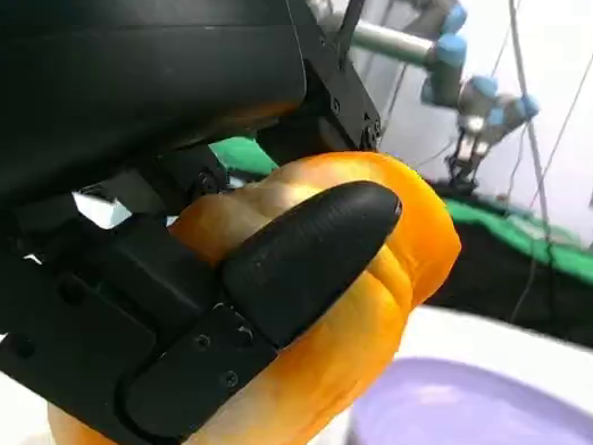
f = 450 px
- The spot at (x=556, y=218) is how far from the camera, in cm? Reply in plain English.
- Relative to the camera, the spot at (x=556, y=218) sits at a depth of 195.9 cm.
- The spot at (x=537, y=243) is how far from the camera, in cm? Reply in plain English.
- Relative to the camera, the spot at (x=537, y=243) sits at a depth of 75.3 cm.
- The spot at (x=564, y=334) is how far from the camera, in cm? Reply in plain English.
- Relative to the camera, the spot at (x=564, y=334) sits at a depth of 75.5 cm.
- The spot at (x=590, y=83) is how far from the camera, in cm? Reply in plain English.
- Relative to the camera, the spot at (x=590, y=83) sits at a depth of 187.0 cm.
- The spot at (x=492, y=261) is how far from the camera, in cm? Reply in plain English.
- Relative to the camera, the spot at (x=492, y=261) sits at a depth of 75.9 cm.
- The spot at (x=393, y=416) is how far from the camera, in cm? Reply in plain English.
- Relative to the camera, the spot at (x=393, y=416) sits at a depth of 24.2 cm.
